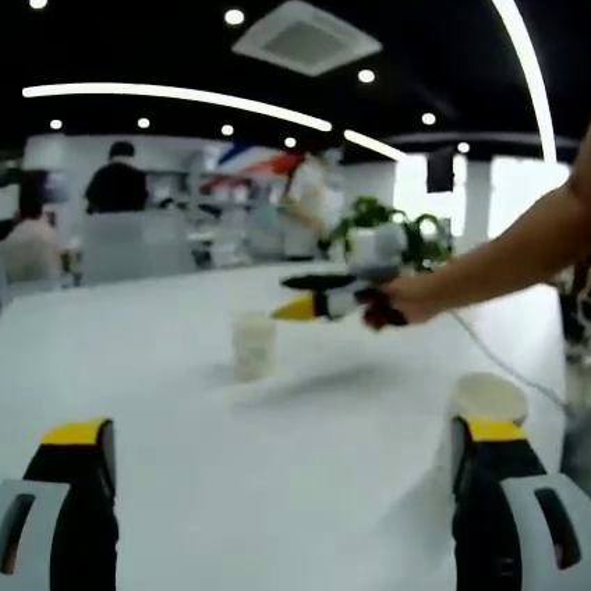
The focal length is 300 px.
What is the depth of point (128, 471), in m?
0.231
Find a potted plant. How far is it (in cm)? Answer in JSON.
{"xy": [423, 252], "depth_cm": 76.6}
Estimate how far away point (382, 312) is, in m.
0.384
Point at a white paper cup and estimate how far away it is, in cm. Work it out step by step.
Position in the image: (252, 328)
Edges: (233, 346), (273, 346)
Span in the image = 273 − 233 = 40 px
Physical span ≈ 5.8 cm
Depth = focal length × physical span ÷ span in the image = 300 × 5.8 ÷ 40 = 43.5 cm
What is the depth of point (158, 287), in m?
0.922
